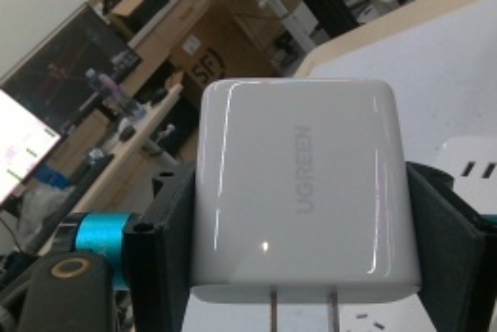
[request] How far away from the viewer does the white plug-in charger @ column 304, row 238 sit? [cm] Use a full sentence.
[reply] In camera coordinates, the white plug-in charger @ column 304, row 238 has a depth of 9.2cm.
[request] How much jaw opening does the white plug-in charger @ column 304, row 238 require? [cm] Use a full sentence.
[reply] The physical width of the white plug-in charger @ column 304, row 238 comes out to 5.1cm.
